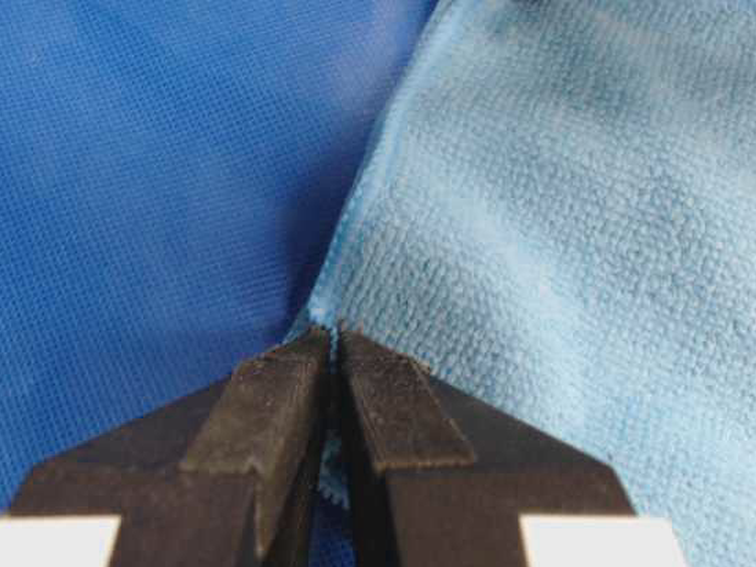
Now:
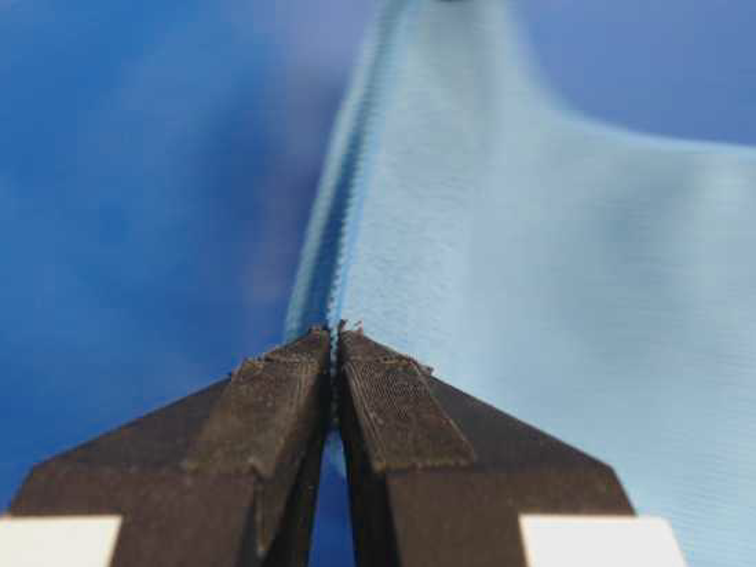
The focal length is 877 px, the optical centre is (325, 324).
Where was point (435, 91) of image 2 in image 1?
out of view
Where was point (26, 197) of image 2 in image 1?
out of view
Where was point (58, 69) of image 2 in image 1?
out of view
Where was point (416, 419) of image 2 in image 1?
on the gripper
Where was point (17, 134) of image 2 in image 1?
out of view
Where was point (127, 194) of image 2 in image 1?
out of view
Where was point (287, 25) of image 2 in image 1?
out of view
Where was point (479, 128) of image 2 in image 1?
out of view
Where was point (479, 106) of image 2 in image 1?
out of view
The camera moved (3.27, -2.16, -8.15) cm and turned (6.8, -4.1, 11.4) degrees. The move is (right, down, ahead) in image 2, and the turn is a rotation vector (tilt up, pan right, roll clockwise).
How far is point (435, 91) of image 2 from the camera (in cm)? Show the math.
Same point in image 1: out of view, so can't triangulate
Depth ≈ 27.0 cm
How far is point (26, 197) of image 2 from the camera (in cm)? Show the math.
Same point in image 1: out of view, so can't triangulate
Depth ≈ 29.4 cm
